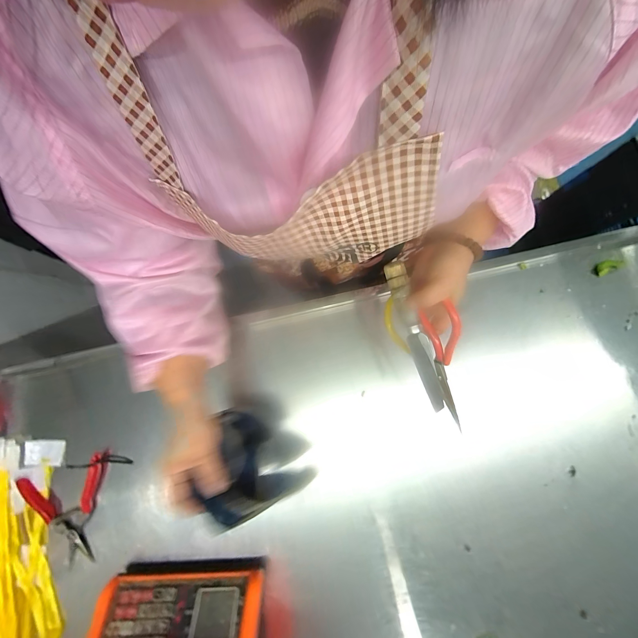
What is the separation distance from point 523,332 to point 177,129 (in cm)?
60.7

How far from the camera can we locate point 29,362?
2.396 ft

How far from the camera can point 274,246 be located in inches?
10.66

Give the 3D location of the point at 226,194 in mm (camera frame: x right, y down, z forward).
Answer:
(-75, -101, 222)

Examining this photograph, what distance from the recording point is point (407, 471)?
49.3 centimetres

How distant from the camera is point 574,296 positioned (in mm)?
532

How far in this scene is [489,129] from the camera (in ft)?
0.601

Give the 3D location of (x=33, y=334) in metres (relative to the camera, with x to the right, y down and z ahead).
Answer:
(-0.797, 0.044, 0.767)

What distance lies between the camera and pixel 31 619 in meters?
0.420

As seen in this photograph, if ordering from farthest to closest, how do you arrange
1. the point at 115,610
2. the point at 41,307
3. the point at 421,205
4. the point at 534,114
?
1. the point at 41,307
2. the point at 115,610
3. the point at 421,205
4. the point at 534,114

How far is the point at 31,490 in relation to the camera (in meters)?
0.451

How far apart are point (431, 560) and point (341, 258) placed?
1.662ft

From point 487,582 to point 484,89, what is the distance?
0.648 m

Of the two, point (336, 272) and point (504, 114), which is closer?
point (504, 114)

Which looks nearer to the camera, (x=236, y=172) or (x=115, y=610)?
(x=236, y=172)

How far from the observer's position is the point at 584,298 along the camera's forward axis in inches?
20.98

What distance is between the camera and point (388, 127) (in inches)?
6.55

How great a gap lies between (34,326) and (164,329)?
29.82 inches

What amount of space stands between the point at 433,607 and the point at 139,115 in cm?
70.6

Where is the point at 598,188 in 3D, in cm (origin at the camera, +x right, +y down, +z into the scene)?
(95.5, -44.7, 93.8)

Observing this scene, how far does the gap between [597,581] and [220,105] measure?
0.804 metres

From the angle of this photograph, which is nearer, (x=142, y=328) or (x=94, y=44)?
(x=94, y=44)

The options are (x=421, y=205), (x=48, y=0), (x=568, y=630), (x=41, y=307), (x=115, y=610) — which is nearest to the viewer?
(x=48, y=0)
